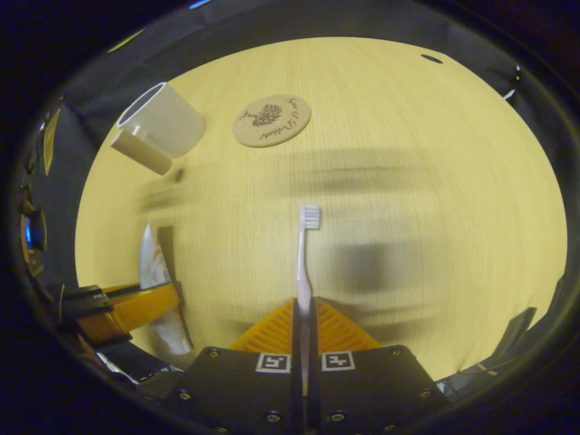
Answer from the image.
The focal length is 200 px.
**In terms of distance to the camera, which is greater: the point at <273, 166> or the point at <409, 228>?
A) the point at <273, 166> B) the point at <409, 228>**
A

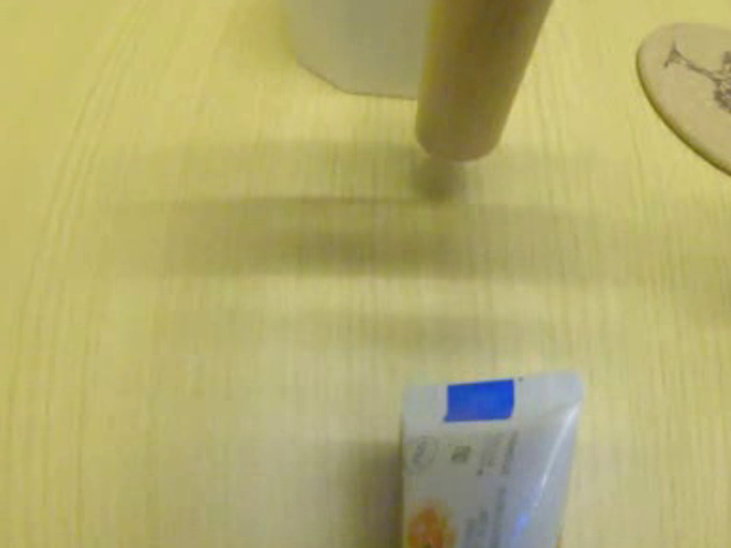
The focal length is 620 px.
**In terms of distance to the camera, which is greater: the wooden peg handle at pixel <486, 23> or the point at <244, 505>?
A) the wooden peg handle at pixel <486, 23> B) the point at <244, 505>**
B

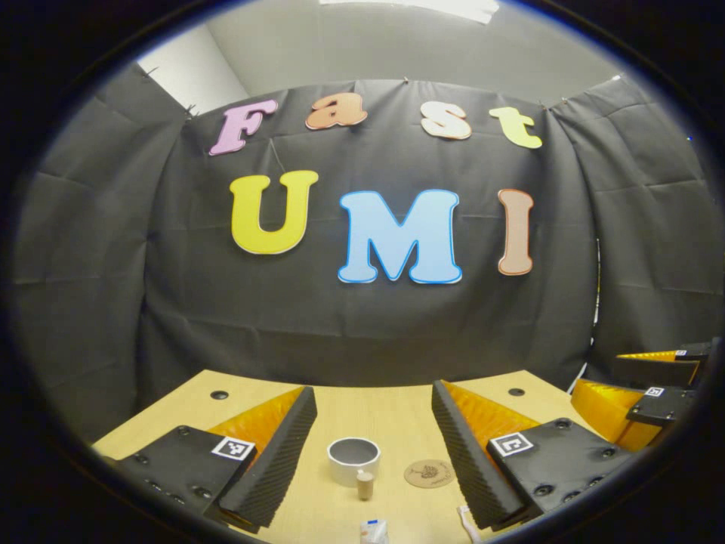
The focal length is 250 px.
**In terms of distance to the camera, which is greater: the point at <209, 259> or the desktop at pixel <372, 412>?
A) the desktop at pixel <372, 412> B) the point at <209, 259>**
B

